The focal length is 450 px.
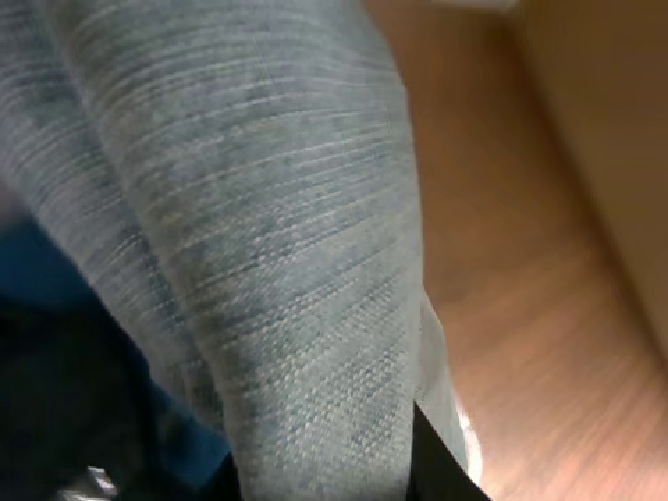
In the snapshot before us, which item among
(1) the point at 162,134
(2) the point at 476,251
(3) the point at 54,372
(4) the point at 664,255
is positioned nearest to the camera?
(1) the point at 162,134

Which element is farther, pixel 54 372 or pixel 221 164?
pixel 54 372

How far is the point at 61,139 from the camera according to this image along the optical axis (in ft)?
0.25

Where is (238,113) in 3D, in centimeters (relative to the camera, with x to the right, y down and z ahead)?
(-1.4, -2.0, 6.5)

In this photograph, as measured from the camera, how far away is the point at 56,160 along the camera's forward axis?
0.249 ft

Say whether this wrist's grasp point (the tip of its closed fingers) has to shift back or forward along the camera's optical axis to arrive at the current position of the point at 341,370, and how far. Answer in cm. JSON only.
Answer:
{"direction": "back", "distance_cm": 2.9}

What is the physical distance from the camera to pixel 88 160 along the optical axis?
7.5 cm

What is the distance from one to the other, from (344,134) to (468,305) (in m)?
0.45

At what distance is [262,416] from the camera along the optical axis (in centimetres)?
6.2

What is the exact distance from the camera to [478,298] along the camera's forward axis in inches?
20.13

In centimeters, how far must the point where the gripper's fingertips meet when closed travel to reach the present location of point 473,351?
41.9

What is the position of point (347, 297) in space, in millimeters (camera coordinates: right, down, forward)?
(2, 7, 70)

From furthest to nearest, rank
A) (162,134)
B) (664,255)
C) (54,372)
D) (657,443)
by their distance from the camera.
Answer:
(664,255)
(657,443)
(54,372)
(162,134)

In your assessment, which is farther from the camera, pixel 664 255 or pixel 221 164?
pixel 664 255

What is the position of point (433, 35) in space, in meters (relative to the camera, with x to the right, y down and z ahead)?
(0.142, -0.306, 0.638)

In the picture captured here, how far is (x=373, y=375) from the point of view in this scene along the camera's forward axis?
6.9 cm

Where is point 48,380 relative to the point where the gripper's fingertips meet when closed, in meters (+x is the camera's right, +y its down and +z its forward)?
(-0.129, 0.024, 0.108)

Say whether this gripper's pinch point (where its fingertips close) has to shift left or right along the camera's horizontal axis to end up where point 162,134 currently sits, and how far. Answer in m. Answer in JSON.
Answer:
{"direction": "left", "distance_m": 0.025}

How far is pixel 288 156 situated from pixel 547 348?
0.57 meters

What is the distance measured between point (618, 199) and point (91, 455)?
828 millimetres

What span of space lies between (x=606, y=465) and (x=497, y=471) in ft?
0.68

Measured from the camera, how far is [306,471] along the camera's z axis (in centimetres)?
6.2

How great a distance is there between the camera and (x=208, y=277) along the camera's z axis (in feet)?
0.21

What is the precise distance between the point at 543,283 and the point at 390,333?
58.6 cm

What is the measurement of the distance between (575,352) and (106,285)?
634 millimetres

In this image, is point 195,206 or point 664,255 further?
point 664,255

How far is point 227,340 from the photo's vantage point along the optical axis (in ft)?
0.21
